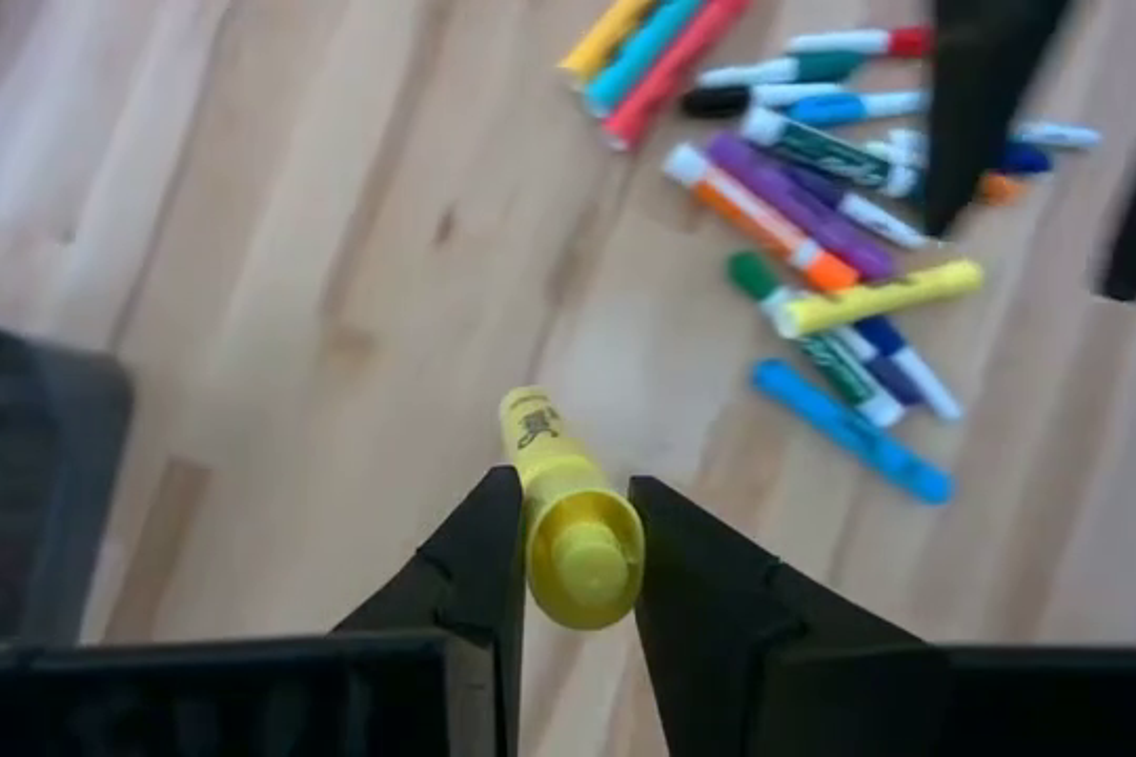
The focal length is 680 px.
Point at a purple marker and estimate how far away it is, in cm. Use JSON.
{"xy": [754, 169], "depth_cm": 35.1}
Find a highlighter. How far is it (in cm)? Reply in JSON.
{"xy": [585, 62], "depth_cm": 34.8}
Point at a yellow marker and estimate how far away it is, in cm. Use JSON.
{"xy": [823, 312], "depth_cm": 33.5}
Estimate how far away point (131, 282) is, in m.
0.35
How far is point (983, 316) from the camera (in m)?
0.37
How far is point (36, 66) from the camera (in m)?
0.35
